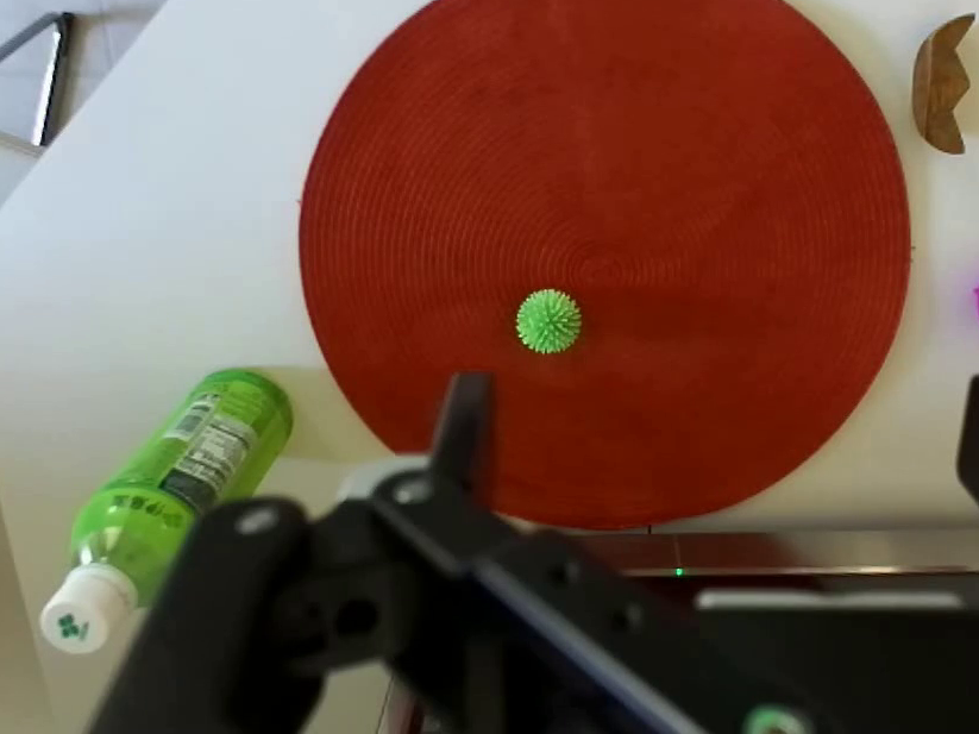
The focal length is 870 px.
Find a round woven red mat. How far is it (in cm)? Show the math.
Location: (603, 138)
Endpoints: (346, 87), (870, 383)
Apparent size = √((870 - 346)² + (383 - 87)²) = 602 px
True size ≈ 37.2 cm
Distance = focal length · true size / apparent size = 870 · 37.2 / 602 = 53.8 cm
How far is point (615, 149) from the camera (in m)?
0.515
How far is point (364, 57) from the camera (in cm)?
50.5
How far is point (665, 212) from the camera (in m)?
0.526
